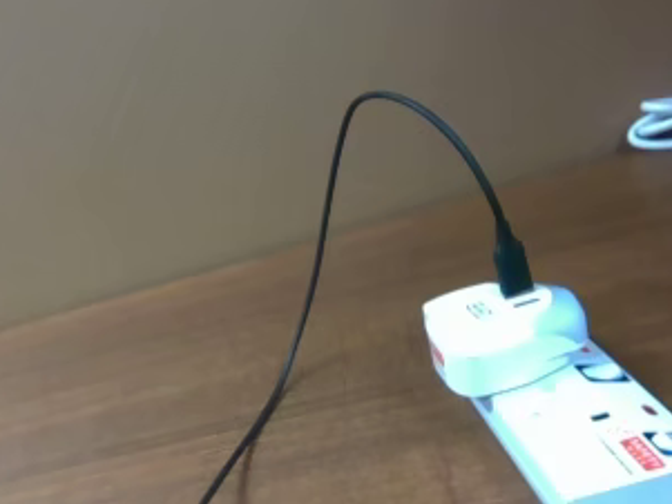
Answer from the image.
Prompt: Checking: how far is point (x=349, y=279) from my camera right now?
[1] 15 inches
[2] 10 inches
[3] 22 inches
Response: [3]

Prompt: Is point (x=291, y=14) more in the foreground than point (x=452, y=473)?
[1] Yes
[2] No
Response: [2]

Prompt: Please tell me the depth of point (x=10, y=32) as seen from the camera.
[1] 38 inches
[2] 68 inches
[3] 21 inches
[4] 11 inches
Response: [3]

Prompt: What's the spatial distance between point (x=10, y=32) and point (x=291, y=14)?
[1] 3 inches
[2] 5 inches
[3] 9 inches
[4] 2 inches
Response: [3]

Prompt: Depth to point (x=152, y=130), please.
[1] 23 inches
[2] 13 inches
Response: [1]

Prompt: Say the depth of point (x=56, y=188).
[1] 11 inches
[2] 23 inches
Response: [2]

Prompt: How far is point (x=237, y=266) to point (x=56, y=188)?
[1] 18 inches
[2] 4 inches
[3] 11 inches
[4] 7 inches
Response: [4]

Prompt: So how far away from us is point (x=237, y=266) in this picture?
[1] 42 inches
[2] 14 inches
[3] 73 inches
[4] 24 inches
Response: [4]

